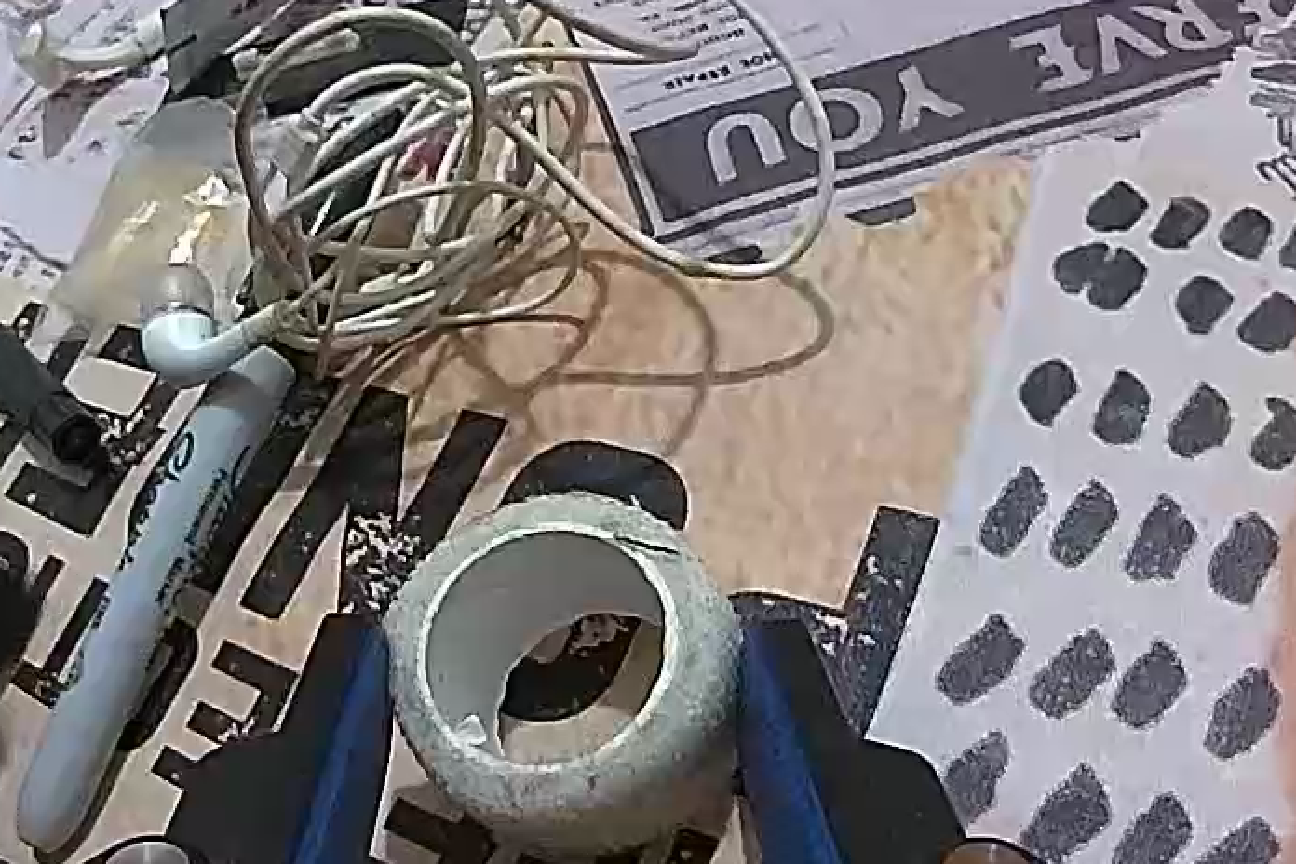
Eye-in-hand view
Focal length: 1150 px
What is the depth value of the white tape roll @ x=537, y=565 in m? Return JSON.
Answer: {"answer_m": 0.124}
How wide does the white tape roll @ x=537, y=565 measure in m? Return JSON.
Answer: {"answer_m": 0.036}
